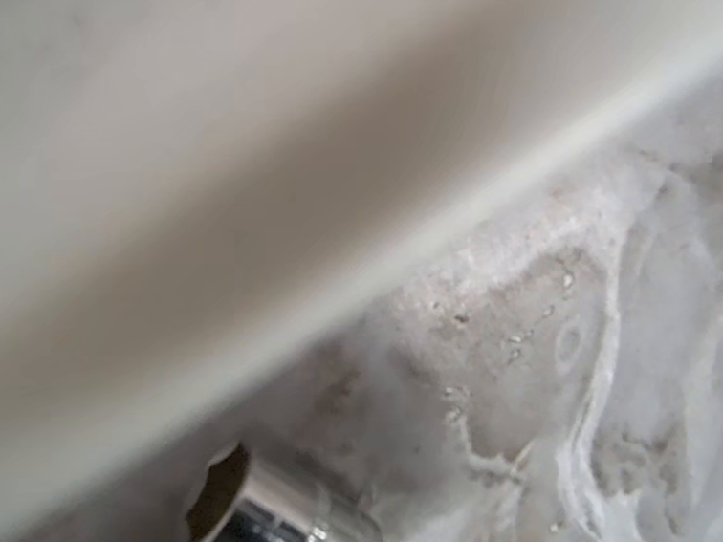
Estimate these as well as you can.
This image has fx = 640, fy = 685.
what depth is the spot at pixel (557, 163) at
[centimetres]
I'd estimate 9.1 centimetres.

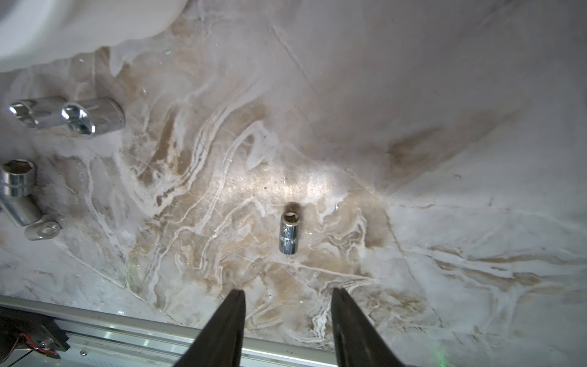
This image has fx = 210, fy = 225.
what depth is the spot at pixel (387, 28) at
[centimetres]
I'd estimate 9.0 centimetres.

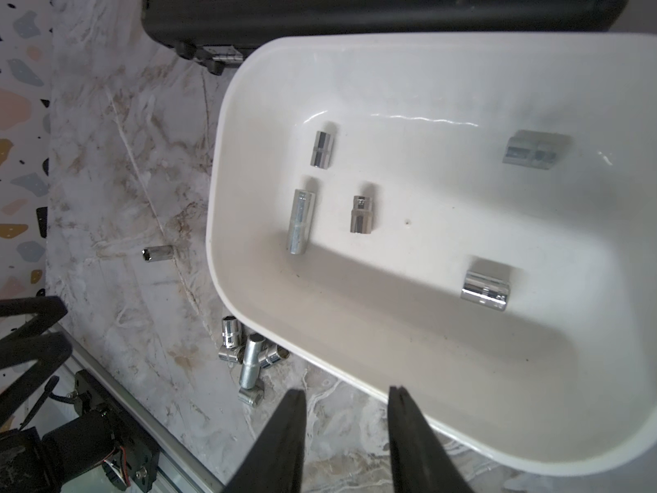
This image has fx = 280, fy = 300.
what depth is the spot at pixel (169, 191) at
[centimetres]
I'd estimate 32.3 centimetres.

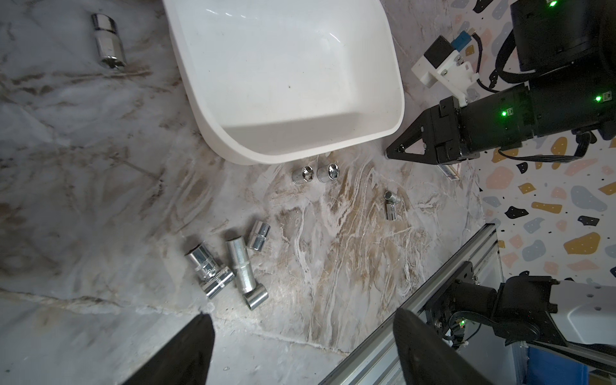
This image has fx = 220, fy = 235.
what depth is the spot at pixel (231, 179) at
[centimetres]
I'd estimate 20.9 centimetres.

